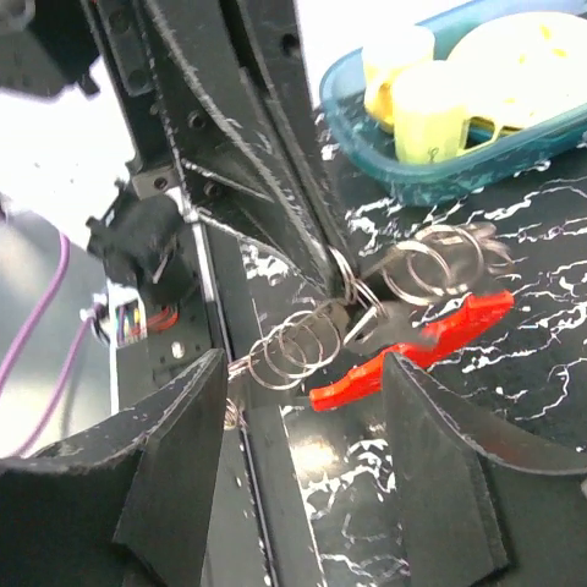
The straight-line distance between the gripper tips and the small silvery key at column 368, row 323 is 0.03 m.
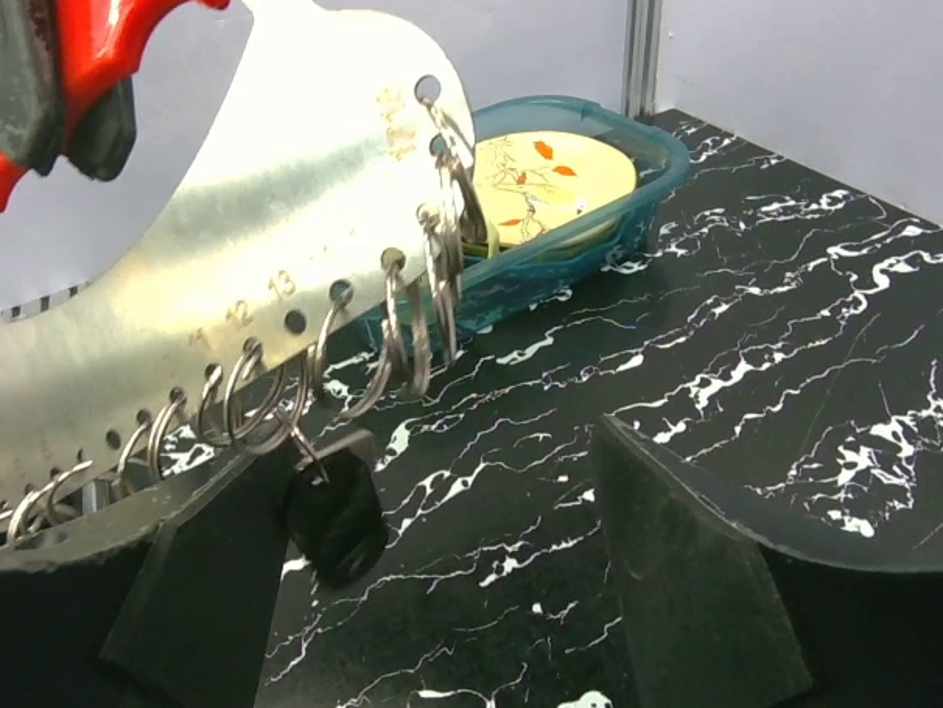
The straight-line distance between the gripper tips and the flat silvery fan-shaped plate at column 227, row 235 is 0.07 m.
